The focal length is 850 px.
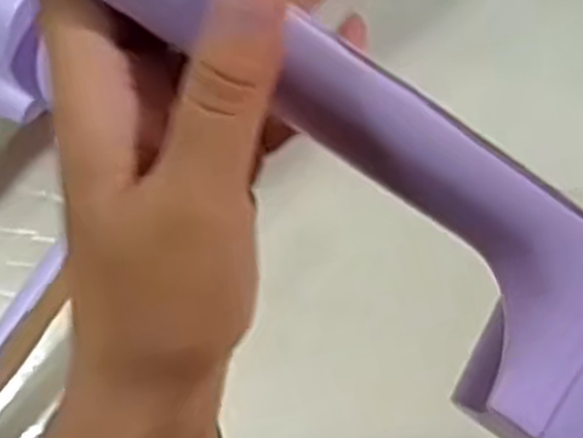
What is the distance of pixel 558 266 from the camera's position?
0.828 ft

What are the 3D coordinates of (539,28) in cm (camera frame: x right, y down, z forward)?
(19.4, -14.7, 64.9)

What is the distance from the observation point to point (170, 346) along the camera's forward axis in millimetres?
205

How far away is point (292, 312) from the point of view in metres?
0.579

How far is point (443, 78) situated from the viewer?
70.2 centimetres

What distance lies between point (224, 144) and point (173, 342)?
0.048 m

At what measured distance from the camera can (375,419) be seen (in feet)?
1.856

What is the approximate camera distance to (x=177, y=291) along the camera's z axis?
0.657 ft

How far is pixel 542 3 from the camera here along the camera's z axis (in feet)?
2.150

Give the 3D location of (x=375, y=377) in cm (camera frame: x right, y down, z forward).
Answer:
(5.8, 10.7, 56.8)

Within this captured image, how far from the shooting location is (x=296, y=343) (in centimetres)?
57.8

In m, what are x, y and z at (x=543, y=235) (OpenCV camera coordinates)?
(0.076, 0.005, 0.248)

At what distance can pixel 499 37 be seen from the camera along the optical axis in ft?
2.175
